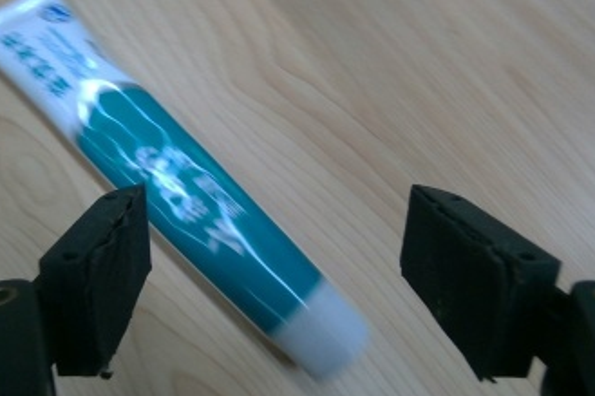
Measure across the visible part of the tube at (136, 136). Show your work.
Physical size ≈ 20.0 cm
Opposite edges: (3, 7), (357, 351)
Size in the image = sqrt((357 - 3)^2 + (351 - 7)^2) = 494 px
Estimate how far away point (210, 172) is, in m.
0.146
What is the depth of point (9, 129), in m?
0.161
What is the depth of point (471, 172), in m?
0.187
